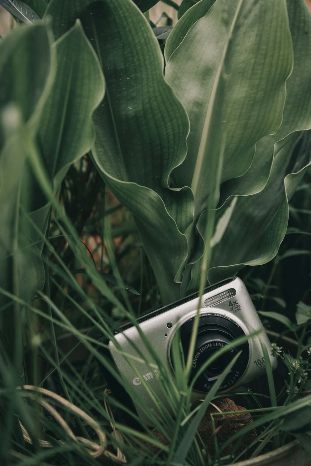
sensor-to-camera flash distance - 12 in
the compact digital camera seen at (211, 337) distance from lens - 12 in
the compact digital camera seen at (211, 337) ↔ the point at (131, 155) distance - 5 in
distance camera to the point at (266, 110) - 11 in
